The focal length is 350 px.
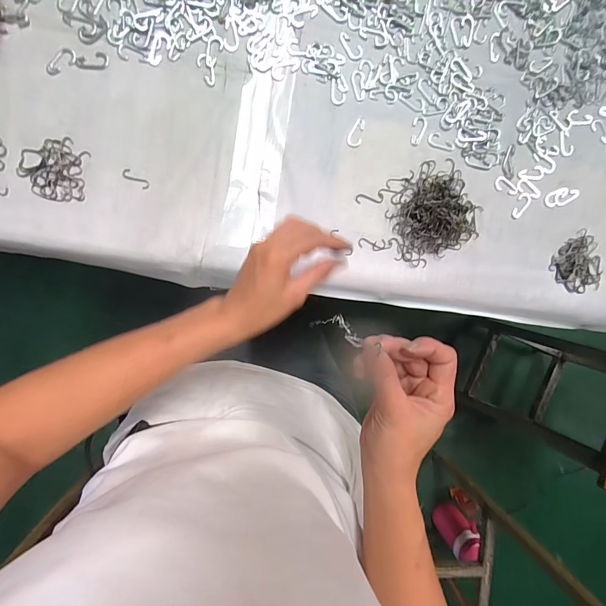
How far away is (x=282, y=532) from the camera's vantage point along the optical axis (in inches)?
8.45

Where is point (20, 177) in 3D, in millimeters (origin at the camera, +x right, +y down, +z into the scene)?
(-327, -145, 406)

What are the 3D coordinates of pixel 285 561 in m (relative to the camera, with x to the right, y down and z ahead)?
(-0.010, 0.144, 0.196)

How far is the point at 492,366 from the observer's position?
1.35 metres

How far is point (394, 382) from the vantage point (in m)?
0.27

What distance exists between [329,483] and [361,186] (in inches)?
13.71

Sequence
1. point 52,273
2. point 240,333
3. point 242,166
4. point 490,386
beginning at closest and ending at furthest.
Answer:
point 240,333 < point 242,166 < point 52,273 < point 490,386

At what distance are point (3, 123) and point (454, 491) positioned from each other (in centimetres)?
158.1

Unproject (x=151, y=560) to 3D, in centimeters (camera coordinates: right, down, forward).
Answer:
(-7.1, 12.0, 16.4)

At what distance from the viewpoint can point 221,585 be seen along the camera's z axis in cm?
17.1

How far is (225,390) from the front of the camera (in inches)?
15.13

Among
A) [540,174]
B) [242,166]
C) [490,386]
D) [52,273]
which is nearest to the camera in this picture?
[242,166]

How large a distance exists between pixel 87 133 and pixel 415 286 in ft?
1.46

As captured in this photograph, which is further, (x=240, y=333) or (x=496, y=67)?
(x=496, y=67)

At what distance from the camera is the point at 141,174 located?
42.2cm

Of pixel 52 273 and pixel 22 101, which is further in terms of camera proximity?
pixel 52 273

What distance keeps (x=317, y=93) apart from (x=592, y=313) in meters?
0.50

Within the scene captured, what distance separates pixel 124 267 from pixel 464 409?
1.25m

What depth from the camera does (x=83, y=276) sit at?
126.0 cm

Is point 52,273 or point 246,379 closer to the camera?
point 246,379

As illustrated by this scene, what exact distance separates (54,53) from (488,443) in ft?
5.05

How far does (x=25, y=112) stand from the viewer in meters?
0.40

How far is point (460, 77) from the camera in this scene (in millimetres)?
460
